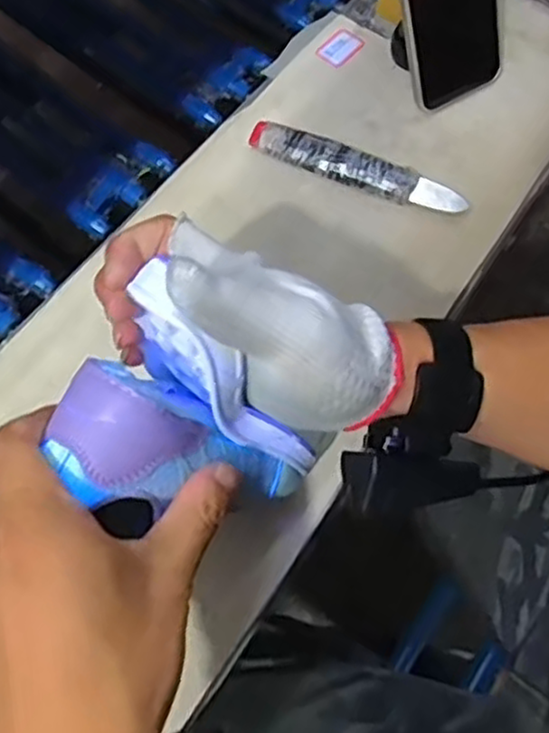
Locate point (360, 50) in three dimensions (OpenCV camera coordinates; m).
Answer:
(0.070, -0.258, 0.541)

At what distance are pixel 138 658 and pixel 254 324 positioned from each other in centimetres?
12.5

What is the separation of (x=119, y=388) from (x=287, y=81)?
1.087ft

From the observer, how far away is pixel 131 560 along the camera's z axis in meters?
0.299

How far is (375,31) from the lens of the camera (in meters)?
0.570

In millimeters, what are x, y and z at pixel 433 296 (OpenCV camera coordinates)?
(111, -51, 492)

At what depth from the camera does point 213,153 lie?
20.52 inches

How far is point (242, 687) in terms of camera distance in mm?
626

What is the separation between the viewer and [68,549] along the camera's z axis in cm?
28.3

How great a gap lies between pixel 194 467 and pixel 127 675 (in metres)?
0.087

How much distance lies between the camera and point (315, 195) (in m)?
0.509

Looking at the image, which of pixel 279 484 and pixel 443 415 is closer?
pixel 443 415

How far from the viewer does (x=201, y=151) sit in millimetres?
527

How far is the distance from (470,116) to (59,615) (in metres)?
0.437

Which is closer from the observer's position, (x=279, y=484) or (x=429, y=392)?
(x=429, y=392)

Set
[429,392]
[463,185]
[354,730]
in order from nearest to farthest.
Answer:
[429,392] → [463,185] → [354,730]

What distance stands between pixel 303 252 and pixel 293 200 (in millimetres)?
40

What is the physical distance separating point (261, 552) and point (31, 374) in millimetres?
181

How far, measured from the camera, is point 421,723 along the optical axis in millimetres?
576

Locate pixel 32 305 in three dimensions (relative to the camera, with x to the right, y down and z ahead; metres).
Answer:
(-0.186, -0.052, 0.566)

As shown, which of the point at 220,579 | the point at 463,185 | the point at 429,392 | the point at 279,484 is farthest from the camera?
the point at 463,185

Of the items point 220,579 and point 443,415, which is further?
point 220,579

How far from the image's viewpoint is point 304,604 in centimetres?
111.5
